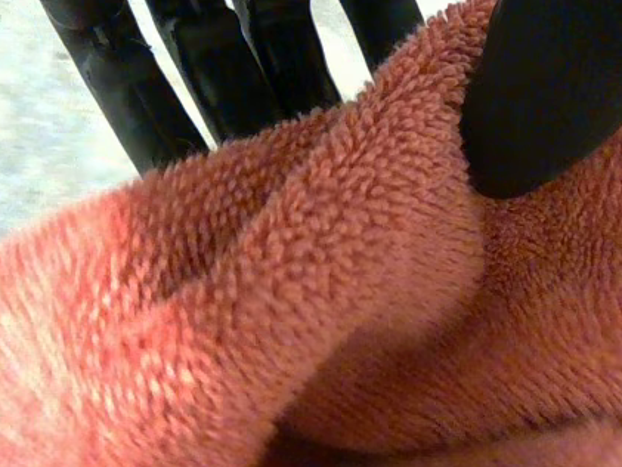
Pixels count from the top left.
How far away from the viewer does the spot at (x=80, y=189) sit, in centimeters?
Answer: Roughly 45.1 cm.
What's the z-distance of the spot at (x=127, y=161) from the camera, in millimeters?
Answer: The depth is 463 mm.
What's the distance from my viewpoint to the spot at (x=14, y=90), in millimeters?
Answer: Looks like 433 mm.
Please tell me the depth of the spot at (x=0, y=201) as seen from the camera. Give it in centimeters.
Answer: Estimated at 43.2 cm.
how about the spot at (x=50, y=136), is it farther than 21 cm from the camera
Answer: yes
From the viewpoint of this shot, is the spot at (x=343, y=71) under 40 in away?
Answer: yes
